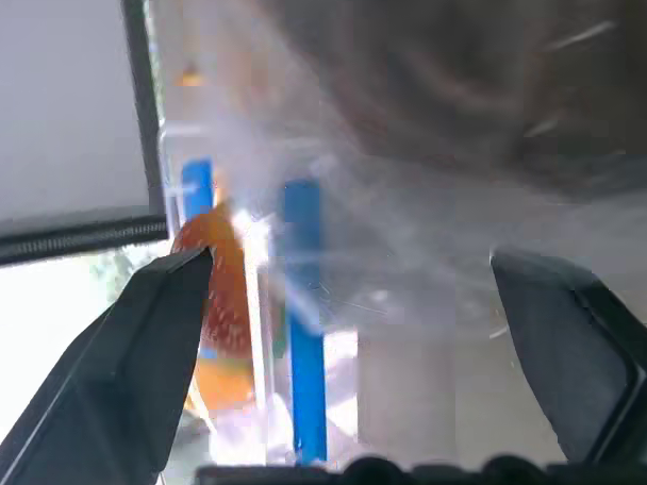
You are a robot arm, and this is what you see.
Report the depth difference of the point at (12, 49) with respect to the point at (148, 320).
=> 0.353m
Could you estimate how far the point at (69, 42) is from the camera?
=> 0.442m
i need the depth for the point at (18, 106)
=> 0.431m
